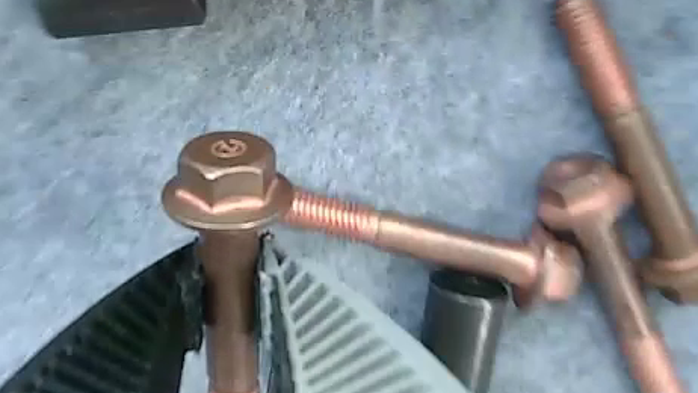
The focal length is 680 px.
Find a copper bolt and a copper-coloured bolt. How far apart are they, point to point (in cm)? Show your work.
Copper bolt: pixel (541, 266), depth ≈ 15.0 cm
Copper-coloured bolt: pixel (688, 266), depth ≈ 14.7 cm
Difference across the image ≈ 3.0 cm
Depth difference = 15.0 − 14.7 = 0.3 cm
Distance = √(difference across the image² + depth difference²) = √(3.0² + 0.3²) = 3.0 cm
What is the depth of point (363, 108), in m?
0.155
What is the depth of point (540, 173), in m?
0.156
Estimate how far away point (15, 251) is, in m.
0.174
